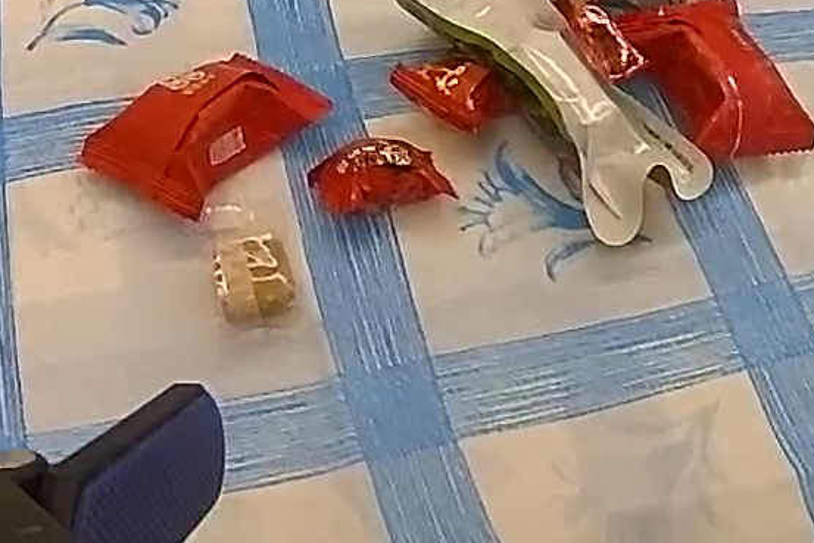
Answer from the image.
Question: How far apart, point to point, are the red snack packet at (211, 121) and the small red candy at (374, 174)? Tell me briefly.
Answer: About 51 mm, straight-line.

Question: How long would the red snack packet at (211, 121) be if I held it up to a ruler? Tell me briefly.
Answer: 59 mm or so.

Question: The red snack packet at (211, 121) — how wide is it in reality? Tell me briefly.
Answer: About 36 mm, judging by the image.

